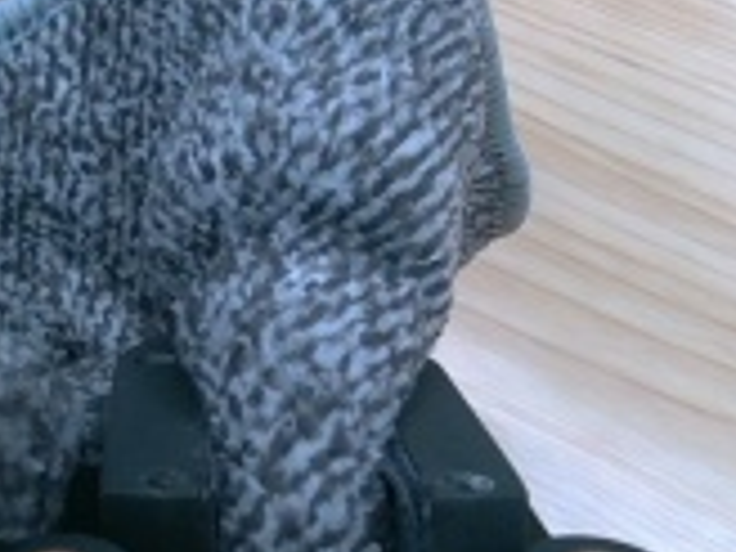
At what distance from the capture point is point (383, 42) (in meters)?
0.093

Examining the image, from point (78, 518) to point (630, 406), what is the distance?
0.521 ft

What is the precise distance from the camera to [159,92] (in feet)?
0.321

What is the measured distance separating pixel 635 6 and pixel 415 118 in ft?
0.615

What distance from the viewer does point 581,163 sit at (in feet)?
0.799

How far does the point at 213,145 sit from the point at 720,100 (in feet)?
0.615

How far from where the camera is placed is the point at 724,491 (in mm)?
212

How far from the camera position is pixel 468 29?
0.325 ft

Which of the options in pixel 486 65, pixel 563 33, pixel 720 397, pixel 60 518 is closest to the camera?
pixel 60 518

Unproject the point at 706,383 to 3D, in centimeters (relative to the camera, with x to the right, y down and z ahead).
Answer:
(7.0, 2.3, 22.1)

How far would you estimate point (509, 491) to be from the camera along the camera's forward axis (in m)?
0.080

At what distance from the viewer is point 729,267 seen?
23.3cm

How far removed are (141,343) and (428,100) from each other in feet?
0.127

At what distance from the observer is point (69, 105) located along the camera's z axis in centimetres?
10.0

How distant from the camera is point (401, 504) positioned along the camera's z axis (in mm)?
80

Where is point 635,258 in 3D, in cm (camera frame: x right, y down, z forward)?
(5.8, -0.3, 23.4)

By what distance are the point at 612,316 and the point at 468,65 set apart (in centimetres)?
13.9

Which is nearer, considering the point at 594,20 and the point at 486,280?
the point at 486,280

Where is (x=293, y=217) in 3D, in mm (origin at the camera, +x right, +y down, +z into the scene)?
(-7, -5, 90)

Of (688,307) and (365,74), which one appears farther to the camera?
(688,307)

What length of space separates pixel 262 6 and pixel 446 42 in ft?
0.058

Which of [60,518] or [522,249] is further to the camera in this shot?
[522,249]

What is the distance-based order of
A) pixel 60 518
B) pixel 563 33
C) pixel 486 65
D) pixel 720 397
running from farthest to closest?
pixel 563 33, pixel 720 397, pixel 486 65, pixel 60 518
